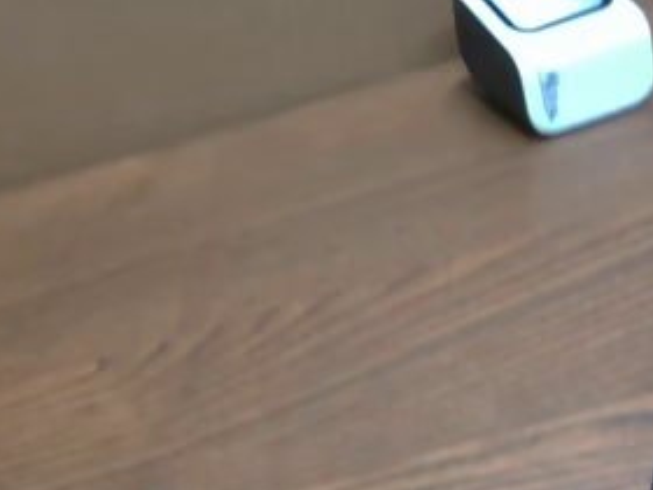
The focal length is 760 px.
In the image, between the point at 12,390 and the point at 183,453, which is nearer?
the point at 183,453

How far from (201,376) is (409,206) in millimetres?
170

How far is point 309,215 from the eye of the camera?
48.7 centimetres

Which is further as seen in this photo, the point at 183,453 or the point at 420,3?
the point at 420,3

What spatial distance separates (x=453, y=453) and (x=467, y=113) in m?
0.305

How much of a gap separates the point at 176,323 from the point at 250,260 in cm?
6.3

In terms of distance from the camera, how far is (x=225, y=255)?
46.8 centimetres

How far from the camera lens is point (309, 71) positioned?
0.630 m

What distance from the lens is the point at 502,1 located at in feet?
1.659

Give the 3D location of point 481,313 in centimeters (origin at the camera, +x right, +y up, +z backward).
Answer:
(7.4, -3.3, -38.0)

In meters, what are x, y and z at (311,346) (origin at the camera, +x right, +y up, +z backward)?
(-0.009, -0.050, -0.384)

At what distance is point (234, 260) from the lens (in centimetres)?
46.2

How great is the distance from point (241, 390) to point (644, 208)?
0.235m

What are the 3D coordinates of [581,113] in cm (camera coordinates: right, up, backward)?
(16.1, 8.4, -49.6)

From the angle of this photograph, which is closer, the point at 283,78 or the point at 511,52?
the point at 511,52

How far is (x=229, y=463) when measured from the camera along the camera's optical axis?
0.333m

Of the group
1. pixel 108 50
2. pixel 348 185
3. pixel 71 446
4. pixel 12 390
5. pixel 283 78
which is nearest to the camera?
pixel 71 446

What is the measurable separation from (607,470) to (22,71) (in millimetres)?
506

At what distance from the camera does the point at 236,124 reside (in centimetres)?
62.6

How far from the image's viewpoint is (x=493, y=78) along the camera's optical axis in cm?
52.6

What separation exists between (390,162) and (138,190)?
7.57 inches

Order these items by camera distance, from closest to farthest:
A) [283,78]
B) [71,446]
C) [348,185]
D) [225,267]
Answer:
1. [71,446]
2. [225,267]
3. [348,185]
4. [283,78]

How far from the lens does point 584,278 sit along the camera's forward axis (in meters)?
0.386
